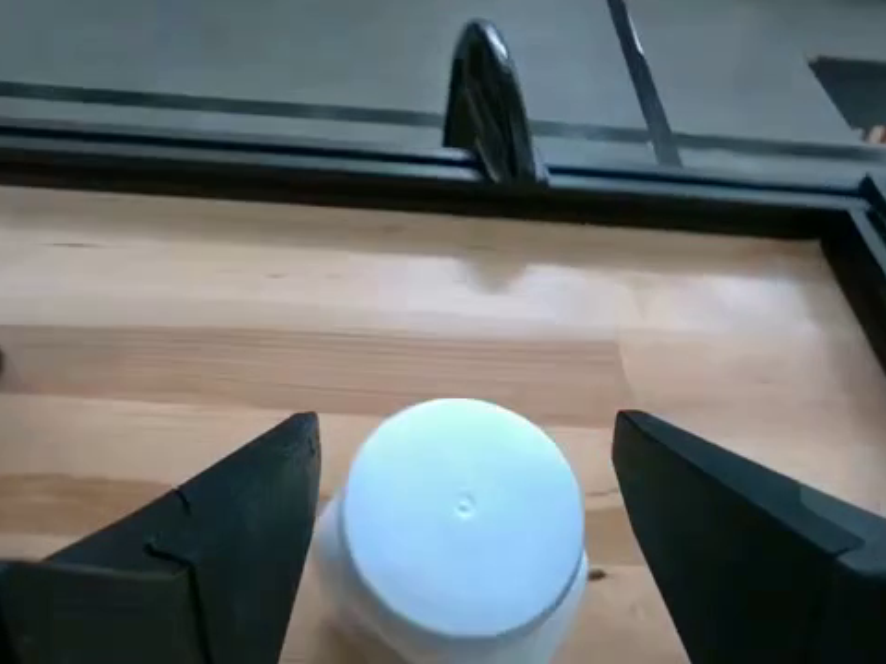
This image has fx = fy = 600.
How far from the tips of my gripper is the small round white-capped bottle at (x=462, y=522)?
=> About 16 millimetres straight-line.
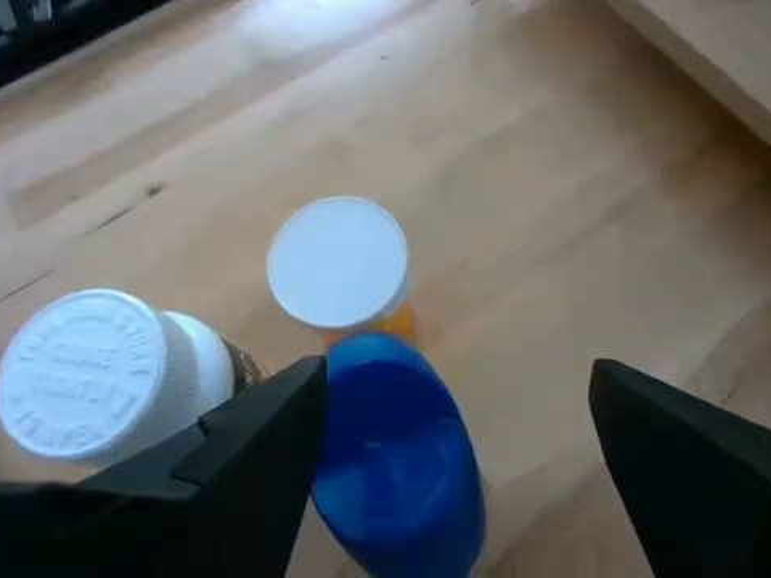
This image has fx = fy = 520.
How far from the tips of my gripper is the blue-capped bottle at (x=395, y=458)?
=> About 22 millimetres straight-line.
